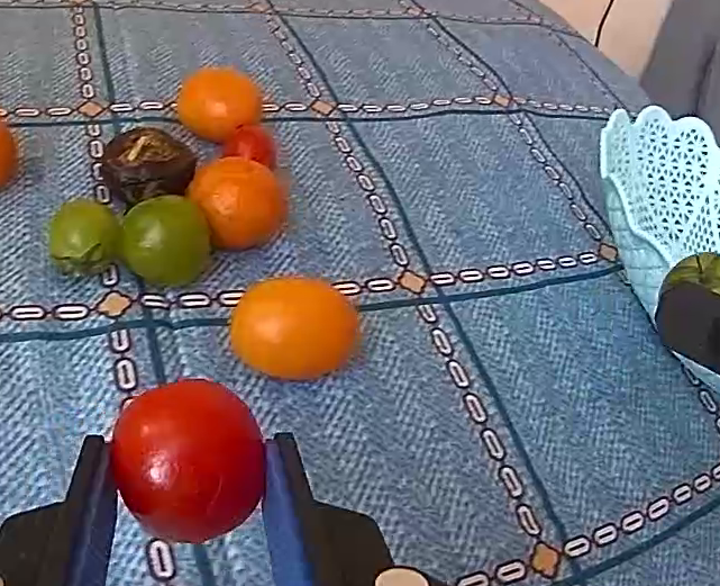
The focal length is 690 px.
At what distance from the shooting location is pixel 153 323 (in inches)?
9.39

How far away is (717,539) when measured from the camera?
249mm

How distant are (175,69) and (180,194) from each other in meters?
0.11

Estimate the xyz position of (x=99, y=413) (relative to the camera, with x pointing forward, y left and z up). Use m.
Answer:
(0.208, 0.082, -0.039)

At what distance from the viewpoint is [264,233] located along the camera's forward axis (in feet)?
0.89

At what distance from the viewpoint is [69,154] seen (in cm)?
29.0

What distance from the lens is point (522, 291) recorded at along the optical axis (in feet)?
1.04

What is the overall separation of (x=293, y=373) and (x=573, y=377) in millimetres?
130

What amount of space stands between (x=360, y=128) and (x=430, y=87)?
0.254 ft

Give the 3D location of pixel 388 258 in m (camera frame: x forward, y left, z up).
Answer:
(0.306, -0.013, 0.015)

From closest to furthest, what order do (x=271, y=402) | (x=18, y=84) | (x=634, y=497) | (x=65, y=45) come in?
(x=271, y=402) < (x=634, y=497) < (x=18, y=84) < (x=65, y=45)

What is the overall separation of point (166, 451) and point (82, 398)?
0.12 meters

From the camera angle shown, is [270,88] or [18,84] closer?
[18,84]

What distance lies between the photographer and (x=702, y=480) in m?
0.27

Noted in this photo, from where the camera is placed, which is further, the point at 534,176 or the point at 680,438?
the point at 534,176

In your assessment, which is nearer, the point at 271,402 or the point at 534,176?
the point at 271,402

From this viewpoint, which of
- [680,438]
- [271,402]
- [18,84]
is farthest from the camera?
[18,84]

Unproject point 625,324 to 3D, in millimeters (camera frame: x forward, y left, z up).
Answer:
(322, -131, -15)

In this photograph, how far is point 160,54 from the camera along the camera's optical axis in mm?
363

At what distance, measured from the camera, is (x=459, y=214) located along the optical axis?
1.128ft

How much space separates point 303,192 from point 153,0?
20.9 cm

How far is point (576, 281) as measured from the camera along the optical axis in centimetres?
33.4

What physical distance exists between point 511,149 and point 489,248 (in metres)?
0.10
